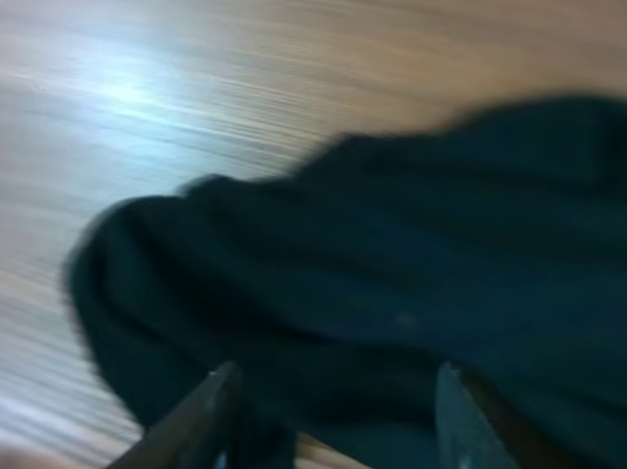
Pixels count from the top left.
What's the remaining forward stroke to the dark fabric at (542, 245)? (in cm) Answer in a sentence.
The approach depth from the fingertips to the dark fabric at (542, 245) is about 17.3 cm.
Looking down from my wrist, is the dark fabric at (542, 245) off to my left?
No
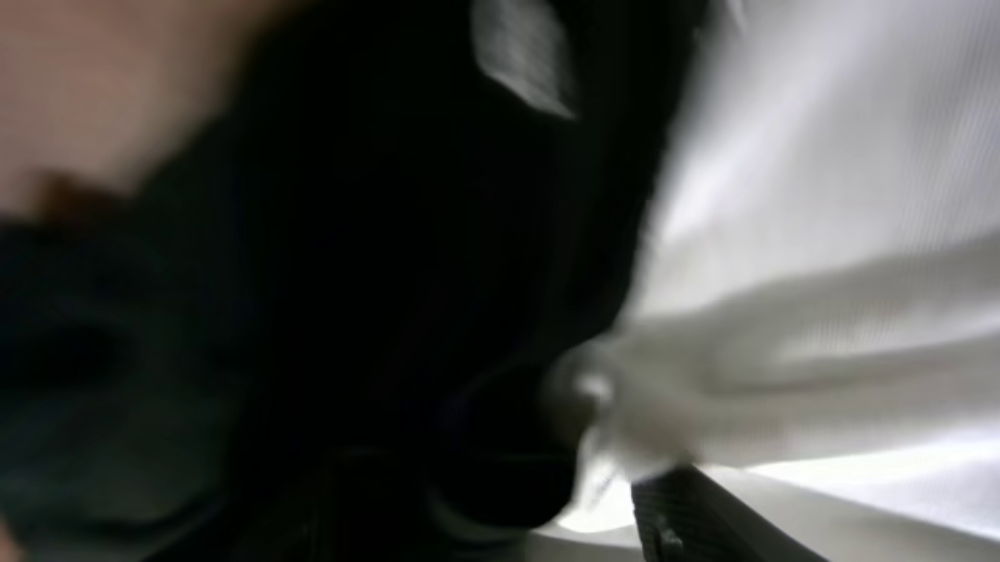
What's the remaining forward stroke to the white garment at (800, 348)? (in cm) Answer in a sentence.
The approach depth from the fingertips to the white garment at (800, 348) is about 0.8 cm.
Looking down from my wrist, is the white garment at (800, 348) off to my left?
No
